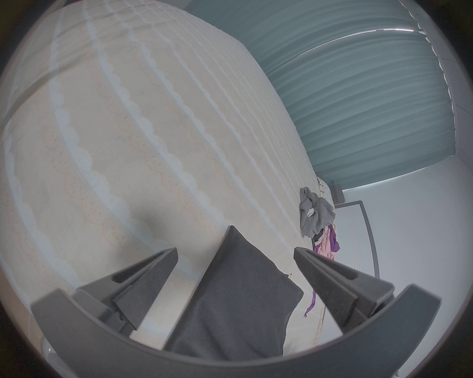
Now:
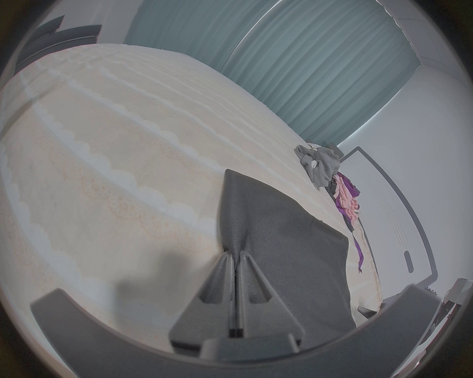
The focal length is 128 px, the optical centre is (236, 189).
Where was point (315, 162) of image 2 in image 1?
[312, 210]
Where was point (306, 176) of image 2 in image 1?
[297, 223]
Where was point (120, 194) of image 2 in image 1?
[137, 244]
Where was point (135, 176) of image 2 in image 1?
[151, 228]
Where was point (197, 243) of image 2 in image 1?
[187, 286]
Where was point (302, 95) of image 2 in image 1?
[333, 131]
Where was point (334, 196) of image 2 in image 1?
[315, 243]
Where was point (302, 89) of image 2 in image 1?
[335, 125]
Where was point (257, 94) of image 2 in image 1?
[292, 110]
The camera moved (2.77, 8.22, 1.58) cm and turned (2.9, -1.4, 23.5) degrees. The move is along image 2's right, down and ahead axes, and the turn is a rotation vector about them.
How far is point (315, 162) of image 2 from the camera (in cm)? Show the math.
Match in image 1: (312, 210)
Lens distortion: too large to triangulate
Depth by eye ≈ 43.4 cm
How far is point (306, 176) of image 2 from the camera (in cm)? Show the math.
Match in image 1: (297, 223)
Lens distortion: too large to triangulate
Depth by eye ≈ 38.7 cm
